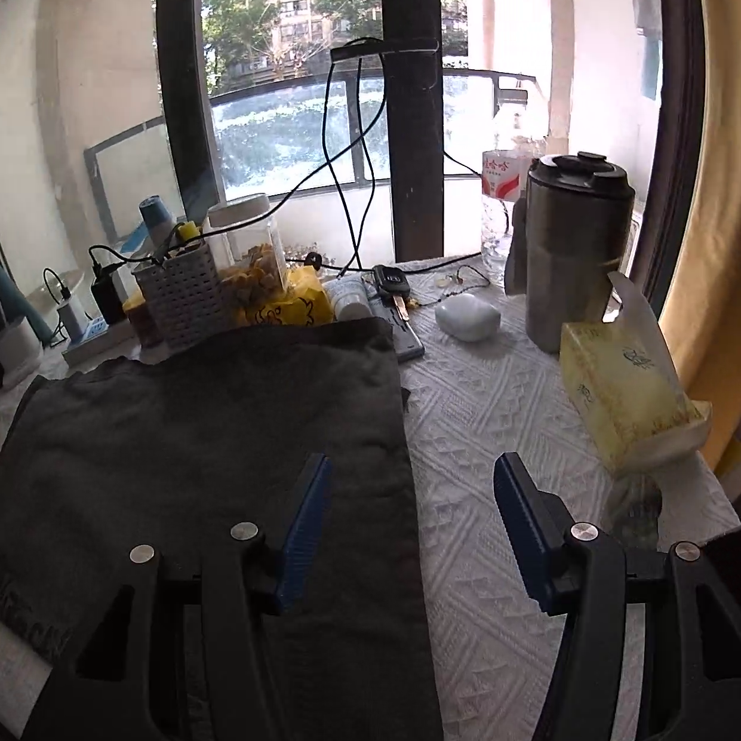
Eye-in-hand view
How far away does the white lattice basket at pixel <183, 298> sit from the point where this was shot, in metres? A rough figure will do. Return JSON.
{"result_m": 0.33}

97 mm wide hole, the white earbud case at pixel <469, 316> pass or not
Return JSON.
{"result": true}

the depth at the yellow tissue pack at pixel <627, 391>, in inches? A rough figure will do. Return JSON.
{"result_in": 8}

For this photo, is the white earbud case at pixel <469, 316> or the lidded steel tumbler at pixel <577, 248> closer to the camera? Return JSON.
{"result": "lidded steel tumbler"}

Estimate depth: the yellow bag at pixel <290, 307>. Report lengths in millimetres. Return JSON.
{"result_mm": 346}

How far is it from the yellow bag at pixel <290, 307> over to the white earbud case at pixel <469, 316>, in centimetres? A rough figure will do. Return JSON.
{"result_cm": 17}

